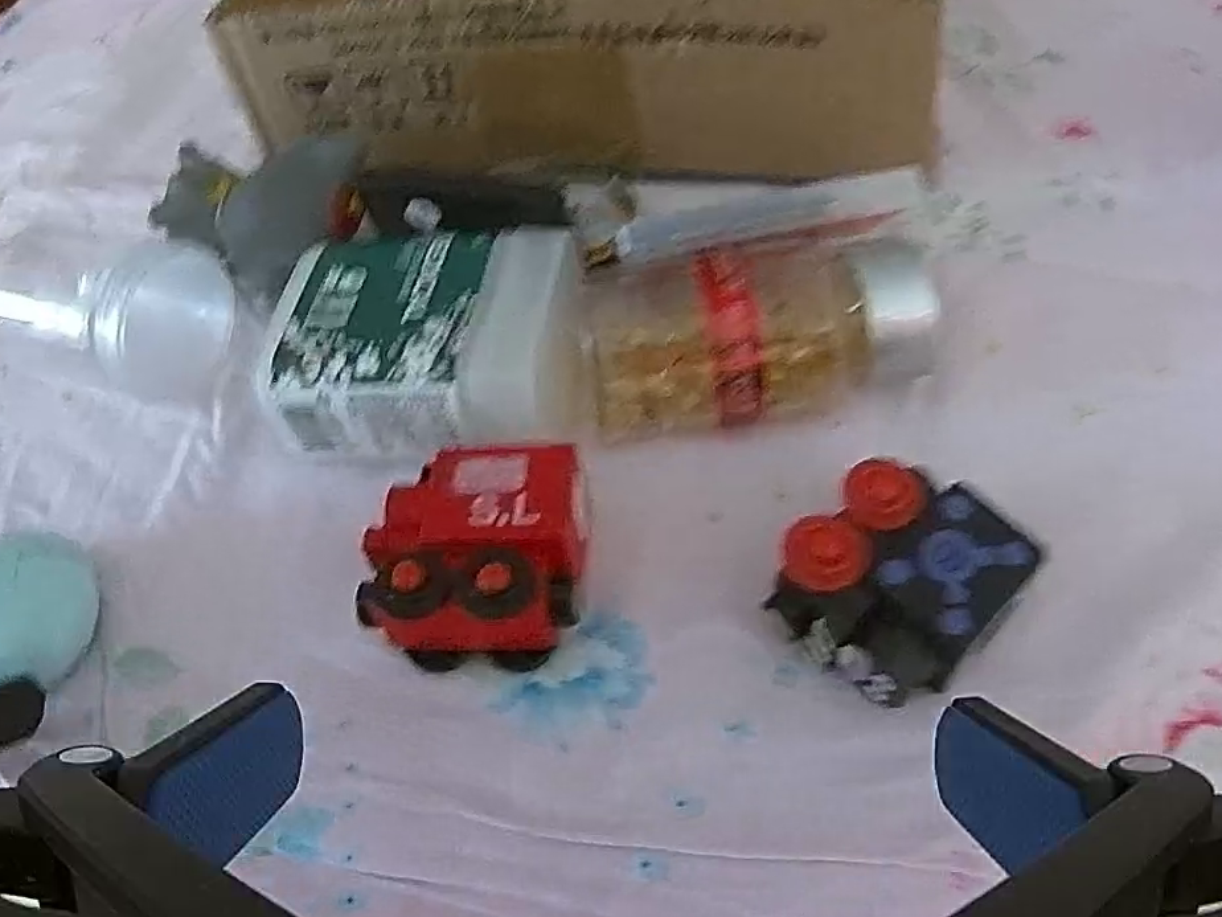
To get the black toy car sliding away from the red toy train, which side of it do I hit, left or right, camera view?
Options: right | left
left
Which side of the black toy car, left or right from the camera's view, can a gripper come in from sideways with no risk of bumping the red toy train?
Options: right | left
right
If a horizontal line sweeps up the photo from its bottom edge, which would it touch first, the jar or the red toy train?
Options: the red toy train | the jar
the red toy train
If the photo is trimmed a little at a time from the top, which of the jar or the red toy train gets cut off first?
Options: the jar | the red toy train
the jar
